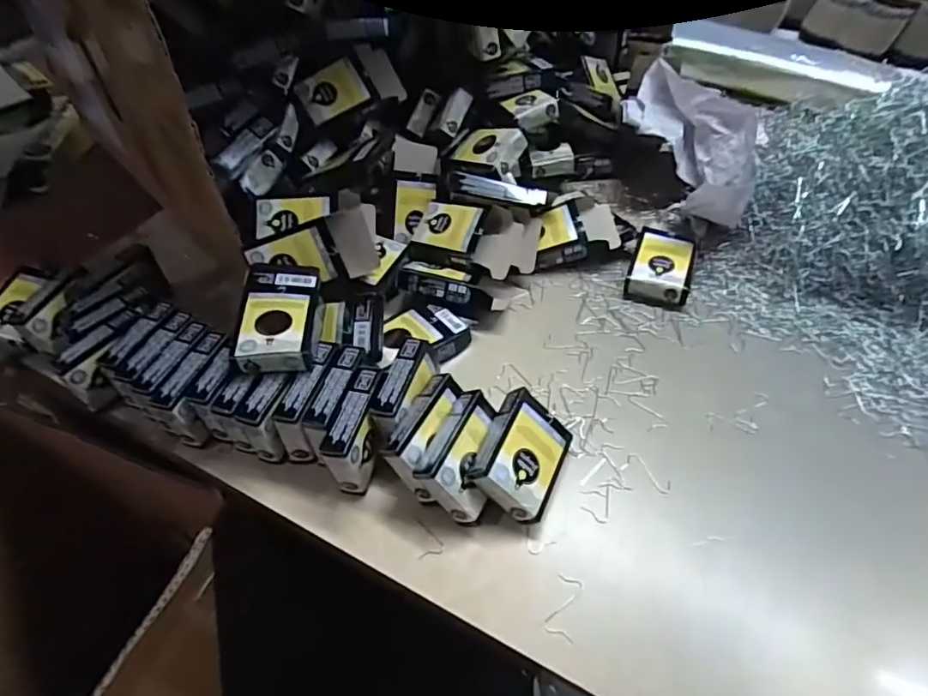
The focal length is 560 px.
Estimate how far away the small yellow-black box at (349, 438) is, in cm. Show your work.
Opposite edges: (359, 368), (351, 494)
Physical size ≈ 9.1 cm
Size in the image = √((359 − 351)² + (494 − 368)²) = 126 px
Distance = focal length × physical size ÷ size in the image = 560 × 9.1 ÷ 126 = 40.4 cm
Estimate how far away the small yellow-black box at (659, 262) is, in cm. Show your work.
Opposite edges: (671, 234), (651, 304)
Physical size ≈ 6.7 cm
Size in the image = √((671 − 651)² + (304 − 234)²) = 73 px
Distance = focal length × physical size ÷ size in the image = 560 × 6.7 ÷ 73 = 51.4 cm
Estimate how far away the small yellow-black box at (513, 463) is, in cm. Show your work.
Opposite edges: (545, 408), (498, 505)
Physical size ≈ 7.3 cm
Size in the image = √((545 − 498)² + (505 − 408)²) = 108 px
Distance = focal length × physical size ÷ size in the image = 560 × 7.3 ÷ 108 = 37.9 cm
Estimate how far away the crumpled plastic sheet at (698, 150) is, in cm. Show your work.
Opposite edges: (624, 109), (755, 180)
Physical size ≈ 14.8 cm
Size in the image = √((755 − 624)² + (180 − 109)²) = 149 px
Distance = focal length × physical size ÷ size in the image = 560 × 14.8 ÷ 149 = 55.6 cm
